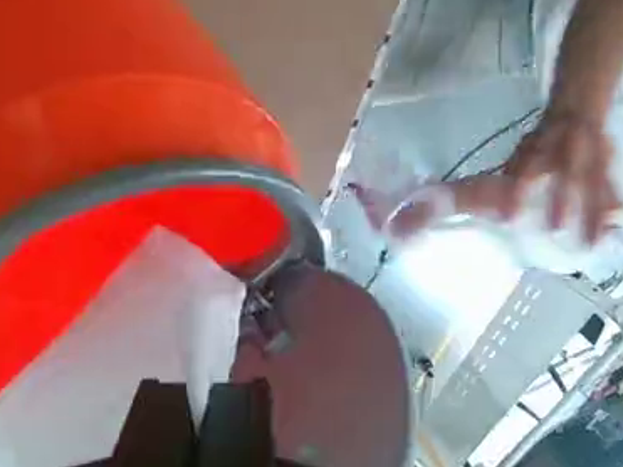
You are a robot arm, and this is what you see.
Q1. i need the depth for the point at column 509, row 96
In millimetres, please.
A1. 2085 mm.

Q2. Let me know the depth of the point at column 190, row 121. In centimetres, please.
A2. 19.4 cm.

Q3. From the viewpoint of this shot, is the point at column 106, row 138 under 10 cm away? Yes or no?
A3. No.

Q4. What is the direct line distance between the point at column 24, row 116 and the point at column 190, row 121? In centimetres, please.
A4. 4.8 cm.

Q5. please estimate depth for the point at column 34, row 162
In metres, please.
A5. 0.171 m.

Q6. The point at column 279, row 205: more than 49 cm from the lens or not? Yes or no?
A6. No.

